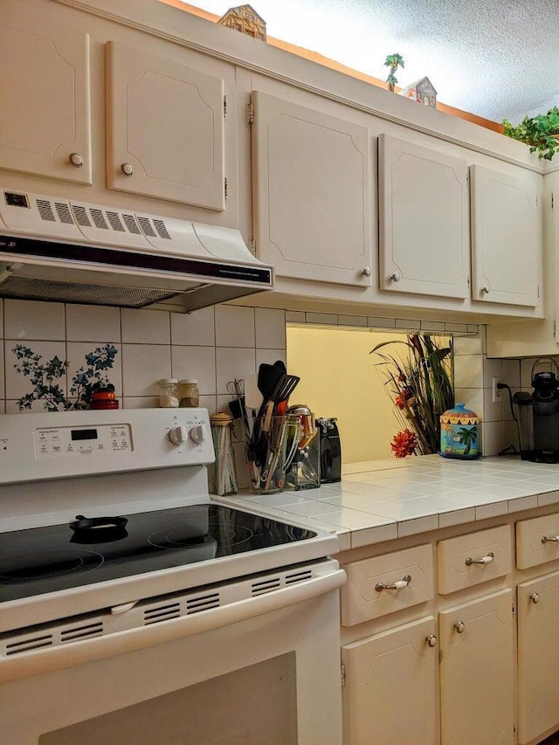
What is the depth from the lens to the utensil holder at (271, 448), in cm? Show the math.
Opposite edges: (286, 413), (263, 493)
Physical size across the line of sight ≈ 24.5 cm
Size in pixels = √((286 − 263)² + (493 − 413)²) = 83 px
Focal length ≈ 590 px
Depth = focal length × physical size ÷ size in pixels = 590 × 24.5 ÷ 83 = 174.2 cm
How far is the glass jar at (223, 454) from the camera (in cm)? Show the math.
Opposite edges: (219, 412), (226, 495)
Physical size across the line of sight ≈ 24.5 cm
Size in pixels = √((226 − 219)² + (495 − 412)²) = 83 px
Depth = focal length × physical size ÷ size in pixels = 590 × 24.5 ÷ 83 = 174.2 cm
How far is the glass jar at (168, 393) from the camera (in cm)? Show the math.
Opposite edges: (168, 379), (168, 408)
Physical size across the line of sight ≈ 8.2 cm
Size in pixels = 408 − 379 = 29 px
Depth = focal length × physical size ÷ size in pixels = 590 × 8.2 ÷ 29 = 166.8 cm
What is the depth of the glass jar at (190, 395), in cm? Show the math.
Opposite edges: (188, 380), (188, 407)
Physical size across the line of sight ≈ 7.9 cm
Size in pixels = 407 − 380 = 27 px
Depth = focal length × physical size ÷ size in pixels = 590 × 7.9 ÷ 27 = 172.6 cm
